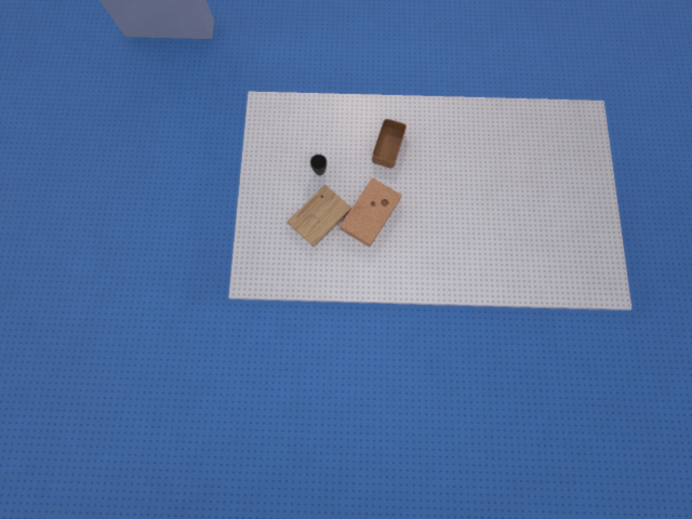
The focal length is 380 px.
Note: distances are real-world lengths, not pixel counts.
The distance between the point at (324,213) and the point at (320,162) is 163 millimeters.
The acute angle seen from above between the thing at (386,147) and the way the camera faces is 17 deg.
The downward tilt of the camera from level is 77 deg.
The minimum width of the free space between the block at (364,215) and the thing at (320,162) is 130 millimeters.
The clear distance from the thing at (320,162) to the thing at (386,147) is 141 millimeters.
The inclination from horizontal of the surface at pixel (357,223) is 0 deg.
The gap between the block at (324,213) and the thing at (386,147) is 158 millimeters.
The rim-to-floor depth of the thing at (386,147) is 39 millimeters.
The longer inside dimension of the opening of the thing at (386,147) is 131 millimeters.
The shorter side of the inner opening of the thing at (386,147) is 69 millimeters.
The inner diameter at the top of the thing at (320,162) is 46 millimeters.
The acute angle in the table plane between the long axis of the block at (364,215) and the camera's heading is 32 deg.
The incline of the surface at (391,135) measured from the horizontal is 0 deg.
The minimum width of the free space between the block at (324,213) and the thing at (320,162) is 33 millimeters.
